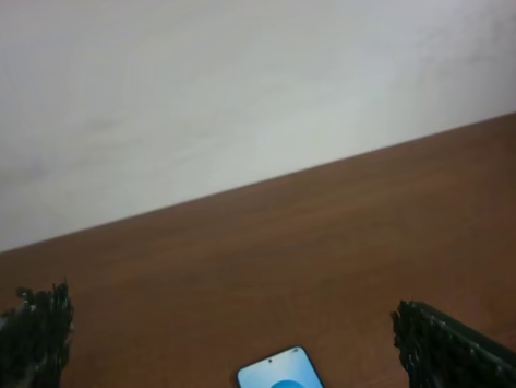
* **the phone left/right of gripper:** right
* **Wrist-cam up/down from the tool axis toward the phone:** down
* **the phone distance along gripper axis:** 163mm
